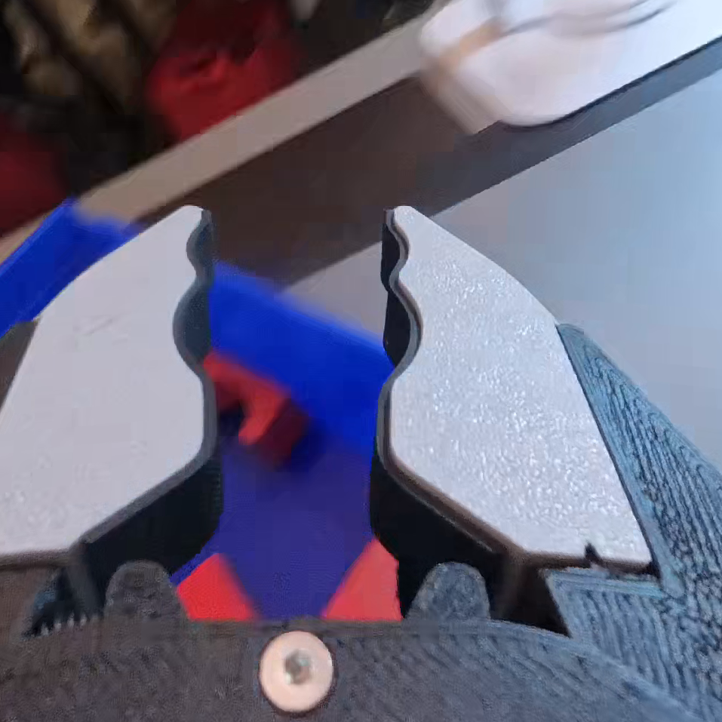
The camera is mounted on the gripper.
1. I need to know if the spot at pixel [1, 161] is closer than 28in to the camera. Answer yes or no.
No
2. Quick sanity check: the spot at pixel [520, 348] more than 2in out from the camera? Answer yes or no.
Yes
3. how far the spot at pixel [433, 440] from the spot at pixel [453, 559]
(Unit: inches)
Approximately 0.5in
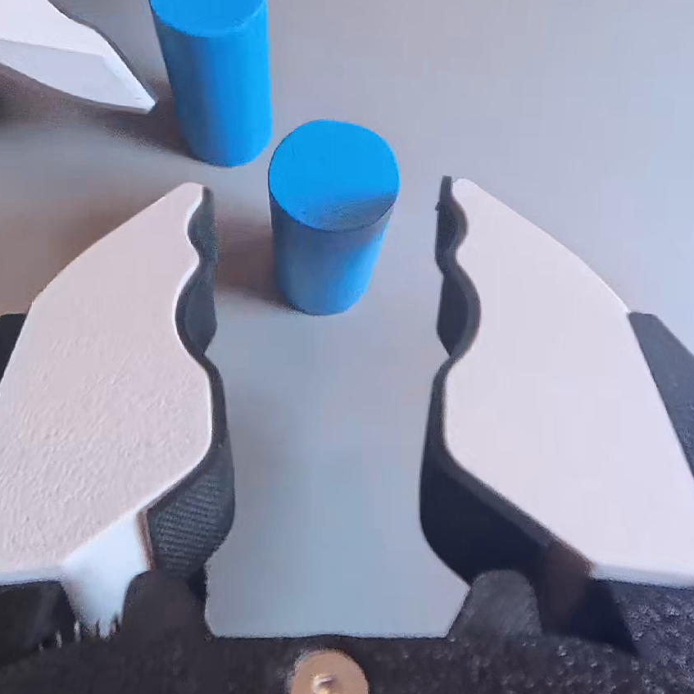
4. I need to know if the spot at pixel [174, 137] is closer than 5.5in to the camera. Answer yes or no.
No
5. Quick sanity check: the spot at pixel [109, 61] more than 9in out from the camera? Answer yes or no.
No
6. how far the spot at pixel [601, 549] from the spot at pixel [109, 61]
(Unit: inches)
Approximately 6.0in
